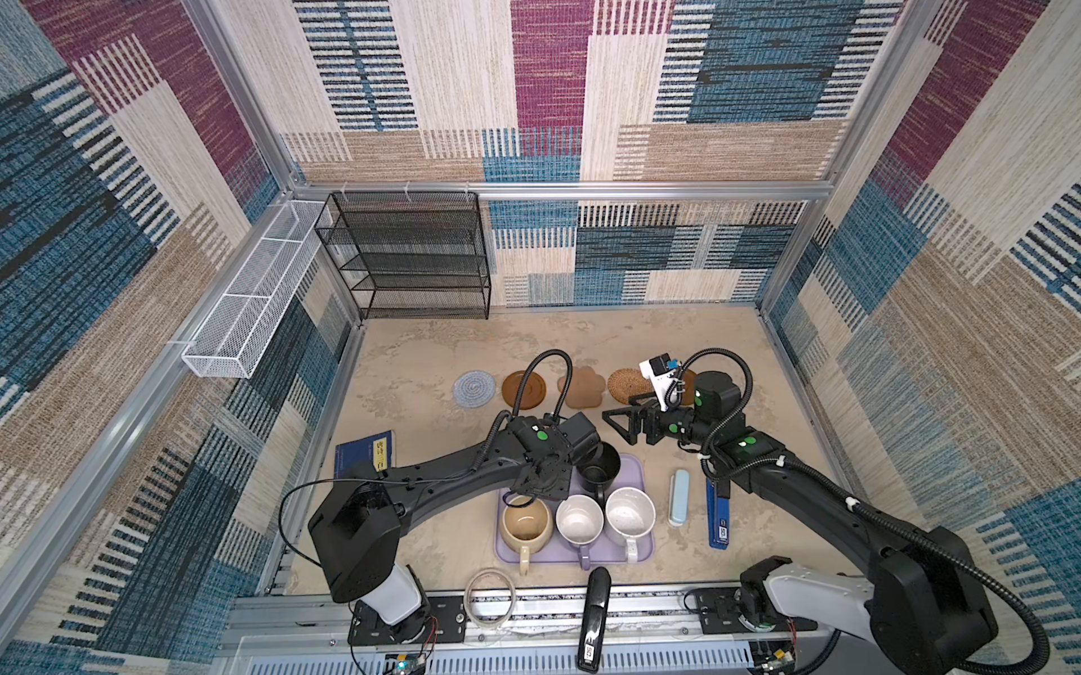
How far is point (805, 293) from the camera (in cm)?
108.0
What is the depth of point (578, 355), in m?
1.124
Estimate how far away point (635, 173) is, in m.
0.955
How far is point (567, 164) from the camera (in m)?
0.936
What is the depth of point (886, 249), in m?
0.820
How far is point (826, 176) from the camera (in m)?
0.944
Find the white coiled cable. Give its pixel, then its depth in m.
(482, 570), 0.788 m
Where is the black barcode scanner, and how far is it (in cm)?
(598, 589), 72.9 cm
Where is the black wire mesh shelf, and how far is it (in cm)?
(402, 255), 112.1 cm
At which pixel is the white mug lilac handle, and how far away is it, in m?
(580, 518), 0.836 m
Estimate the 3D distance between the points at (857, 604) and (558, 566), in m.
0.470
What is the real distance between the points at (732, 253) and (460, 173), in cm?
72.6
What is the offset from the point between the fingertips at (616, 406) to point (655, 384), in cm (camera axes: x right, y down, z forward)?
5.3, -4.9, -7.9
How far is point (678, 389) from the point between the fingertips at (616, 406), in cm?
13.2
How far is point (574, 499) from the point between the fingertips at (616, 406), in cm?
19.0
